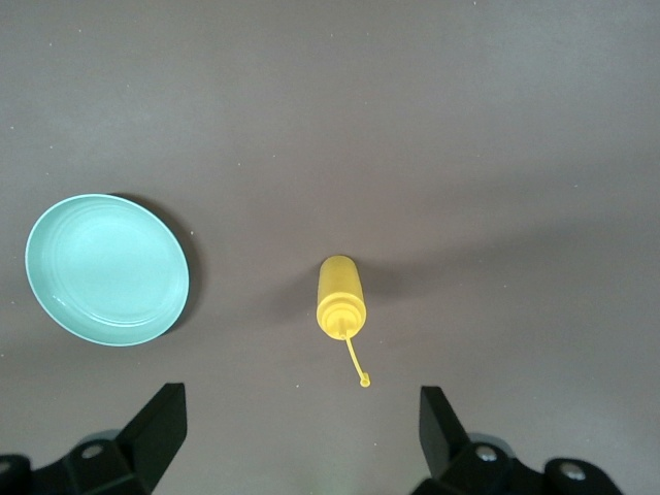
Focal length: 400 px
Depth to the pale green plate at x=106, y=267, please.
(1) 85.4 cm
(2) 50.5 cm

2

How far are the gripper fingertips from the yellow squeeze bottle?
(1) 4.9 cm
(2) 21.0 cm
(3) 10.2 cm

2

Should the TCP slide left or right to align with the pale green plate?
(1) right
(2) left

2

